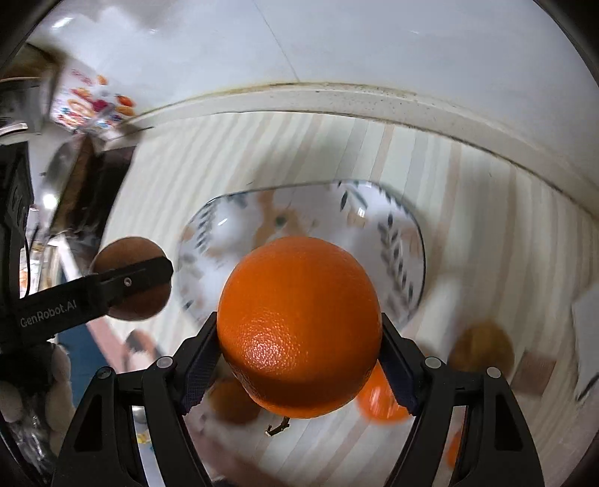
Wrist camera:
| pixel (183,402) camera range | 5.4 cm |
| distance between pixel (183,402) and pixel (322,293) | 5.9 cm |
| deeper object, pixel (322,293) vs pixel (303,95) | Pixel (303,95) |
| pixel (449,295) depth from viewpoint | 18.6 cm |
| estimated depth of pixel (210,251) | 27.5 cm |
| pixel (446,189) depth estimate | 20.2 cm |
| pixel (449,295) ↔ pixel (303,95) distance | 28.6 cm |
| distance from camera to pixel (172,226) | 32.4 cm |
